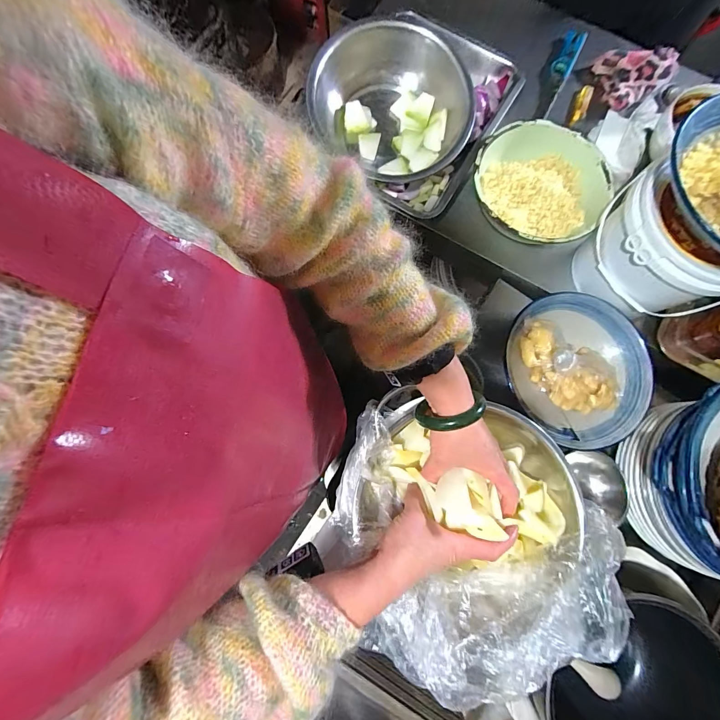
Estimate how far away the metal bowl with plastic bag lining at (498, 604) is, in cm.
40.7
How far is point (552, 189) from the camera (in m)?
0.589
